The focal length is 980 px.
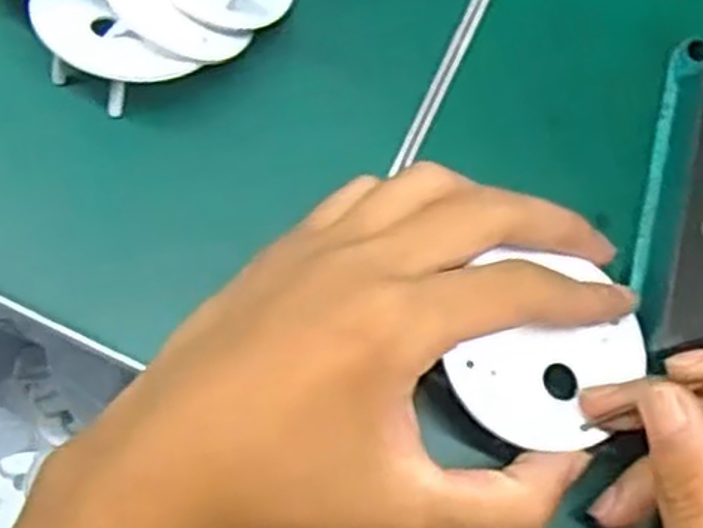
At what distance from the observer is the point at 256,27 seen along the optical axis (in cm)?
32.6

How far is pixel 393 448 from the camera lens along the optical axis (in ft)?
0.852

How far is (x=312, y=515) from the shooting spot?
26.1 centimetres

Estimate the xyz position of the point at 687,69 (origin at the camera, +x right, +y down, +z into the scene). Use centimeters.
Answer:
(11.2, -6.6, 34.0)

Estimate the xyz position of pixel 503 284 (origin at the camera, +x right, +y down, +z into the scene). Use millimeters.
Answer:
(41, 6, 272)

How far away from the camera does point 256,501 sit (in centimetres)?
26.0

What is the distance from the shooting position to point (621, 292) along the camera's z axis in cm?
29.8

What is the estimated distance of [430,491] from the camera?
0.858 feet

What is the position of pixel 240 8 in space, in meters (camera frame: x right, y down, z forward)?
(-0.038, -0.085, 0.322)

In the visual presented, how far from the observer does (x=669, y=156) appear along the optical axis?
33.0 cm

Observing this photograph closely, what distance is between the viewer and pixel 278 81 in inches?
13.30

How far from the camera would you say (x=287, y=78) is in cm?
33.8
